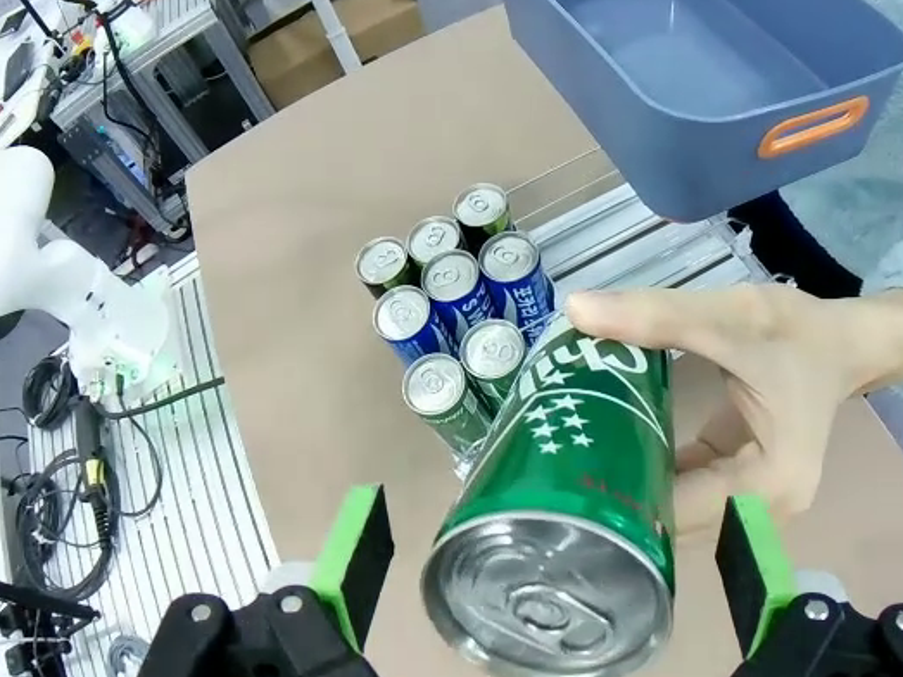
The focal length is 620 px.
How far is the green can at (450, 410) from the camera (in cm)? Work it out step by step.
True span ~ 4.3 cm
Endpoints: (430, 425), (474, 394)
Span in pixels = sqrt((474 - 430)**2 + (425 - 394)**2) = 54 px
Distance = focal length * true span / span in pixels = 620 * 4.3 / 54 = 49.4 cm
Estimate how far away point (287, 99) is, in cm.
185.0
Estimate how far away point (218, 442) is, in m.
0.795
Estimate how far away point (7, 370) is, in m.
1.773
